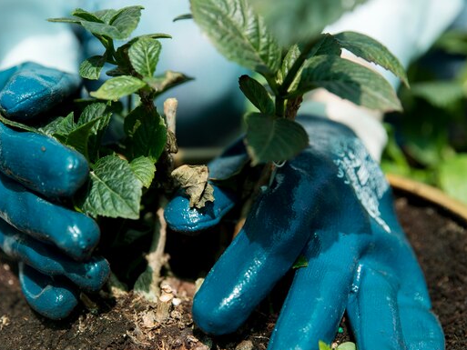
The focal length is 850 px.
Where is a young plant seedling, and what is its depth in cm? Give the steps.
Location: (106, 105)
Opposite edges: (116, 217), (118, 10)
Size in the image = √((118 - 116)² + (217 - 10)²) = 207 px
Actual size ≈ 9.8 cm
Distance = focal length · actual size / size in the image = 850 · 9.8 / 207 = 40.2 cm
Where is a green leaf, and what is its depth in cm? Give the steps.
Location: (348, 83)
Opposite edges: (303, 68), (399, 100)
Size in the image = √((399 - 303)² + (100 - 68)²) = 101 px
Actual size ≈ 4.4 cm
Distance = focal length · actual size / size in the image = 850 · 4.4 / 101 = 37.0 cm
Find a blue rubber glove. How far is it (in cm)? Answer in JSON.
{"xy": [335, 273], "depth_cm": 41.4}
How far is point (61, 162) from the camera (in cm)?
38.0
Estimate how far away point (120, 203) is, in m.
0.384
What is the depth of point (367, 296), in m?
0.417
